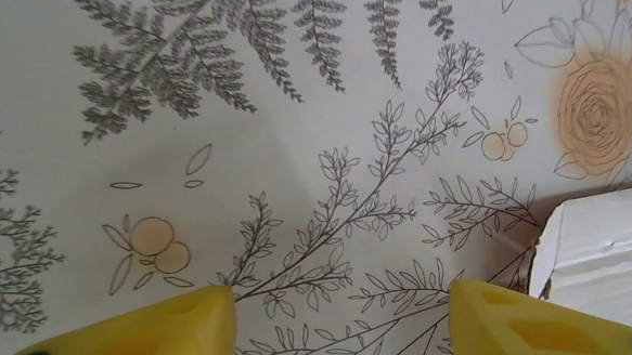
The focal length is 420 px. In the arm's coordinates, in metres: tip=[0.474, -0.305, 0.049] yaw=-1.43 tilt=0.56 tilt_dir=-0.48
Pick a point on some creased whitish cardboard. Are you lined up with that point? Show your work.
Creased whitish cardboard: pixel (604, 263)
Spot straight below the gripper: (307, 269)
Error right in the image ≈ 0.116 m
Error up in the image ≈ -0.011 m
Image right, in the arm's axes = (cos(yaw), sin(yaw)) = (cos(-1.43), sin(-1.43)) = (0.140, -0.990)
Image up, in the arm's axes = (-sin(yaw), cos(yaw)) = (0.990, 0.140)
Move = error right × image right + error up × image up = 0.116 × (0.140, -0.990) + (-0.011) × (0.990, 0.140) = (0.005, -0.116) m
Target = tip + move = (0.474, -0.305) + (0.005, -0.116) = (0.479, -0.421) m
Length of the move = √(0.005² + (-0.116)²) = 0.116 m
Lined up (within 0.02 m)? 0.116 ≥ 0.02, so no
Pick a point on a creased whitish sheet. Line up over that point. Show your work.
Creased whitish sheet: pixel (322, 101)
Spot straight below the gripper: (307, 269)
Error right in the image ≈ 0.005 m
Error up in the image ≈ 0.048 m
Image right, in the arm's axes = (cos(yaw), sin(yaw)) = (cos(-1.43), sin(-1.43)) = (0.140, -0.990)
Image up, in the arm's axes = (-sin(yaw), cos(yaw)) = (0.990, 0.140)
Move = error right × image right + error up × image up = 0.005 × (0.140, -0.990) + 0.048 × (0.990, 0.140) = (0.048, 0.002) m
Target = tip + move = (0.474, -0.305) + (0.048, 0.002) = (0.522, -0.303) m
Length of the move = √(0.048² + 0.002²) = 0.048 m
Already lined up (within 0.02 m)? 0.048 ≥ 0.02, so no
